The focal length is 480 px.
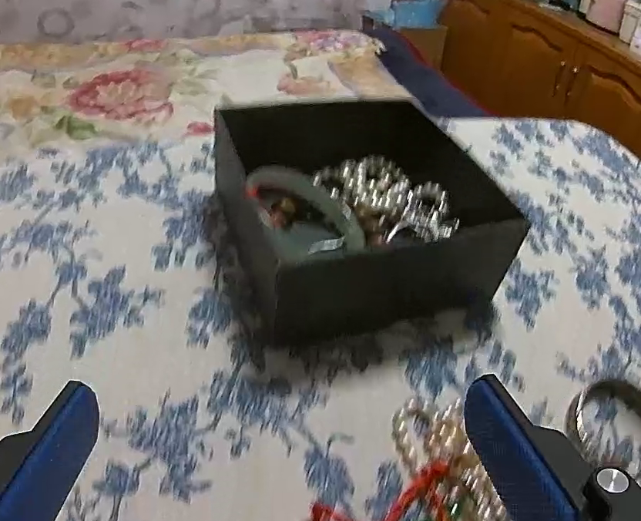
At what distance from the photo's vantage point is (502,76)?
1.610 metres

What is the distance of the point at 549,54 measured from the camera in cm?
138.5

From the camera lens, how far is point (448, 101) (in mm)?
1146

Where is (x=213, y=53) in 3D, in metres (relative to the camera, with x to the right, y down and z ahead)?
(-0.293, -0.578, 1.212)

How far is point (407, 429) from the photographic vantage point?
0.191 meters

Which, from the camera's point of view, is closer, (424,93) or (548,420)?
(548,420)

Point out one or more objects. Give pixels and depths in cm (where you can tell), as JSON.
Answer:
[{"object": "blue-flowered cloth", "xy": [161, 421], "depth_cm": 17.7}, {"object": "pearl strand", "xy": [446, 452]}, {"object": "green bangle", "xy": [303, 210]}, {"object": "black box", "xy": [365, 236]}, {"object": "metal bangle", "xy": [615, 418]}]

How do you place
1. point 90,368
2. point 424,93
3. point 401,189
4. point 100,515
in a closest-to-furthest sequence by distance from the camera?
point 100,515
point 90,368
point 401,189
point 424,93

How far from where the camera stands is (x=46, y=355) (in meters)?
0.188

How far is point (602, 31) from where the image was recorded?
1.345m

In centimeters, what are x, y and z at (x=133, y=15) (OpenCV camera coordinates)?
(-78.3, -105.4, 172.1)

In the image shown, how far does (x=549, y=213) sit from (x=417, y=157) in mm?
118

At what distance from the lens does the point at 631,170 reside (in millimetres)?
409

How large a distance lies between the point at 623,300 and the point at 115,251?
0.315m

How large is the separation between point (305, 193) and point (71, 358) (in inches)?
6.10

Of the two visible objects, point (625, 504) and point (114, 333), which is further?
point (114, 333)

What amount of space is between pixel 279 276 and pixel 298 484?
3.18 inches

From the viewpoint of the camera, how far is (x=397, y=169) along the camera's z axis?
0.314m
